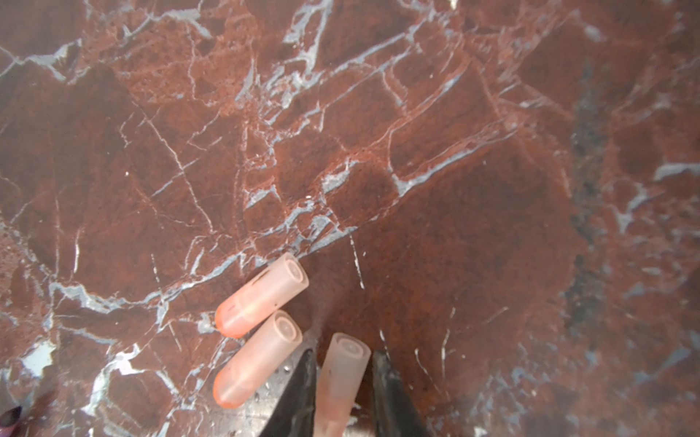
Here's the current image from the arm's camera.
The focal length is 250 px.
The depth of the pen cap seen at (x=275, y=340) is 95 mm.
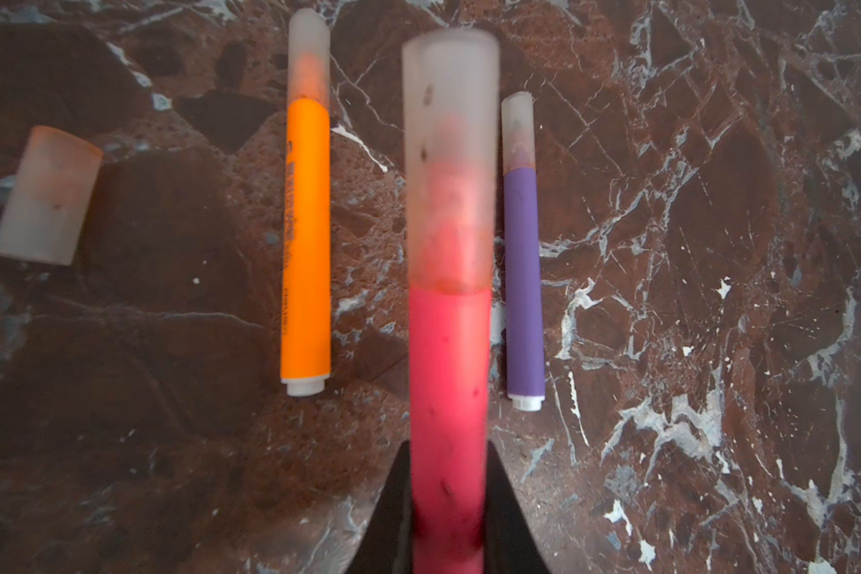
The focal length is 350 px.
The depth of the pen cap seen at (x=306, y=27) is 134 mm.
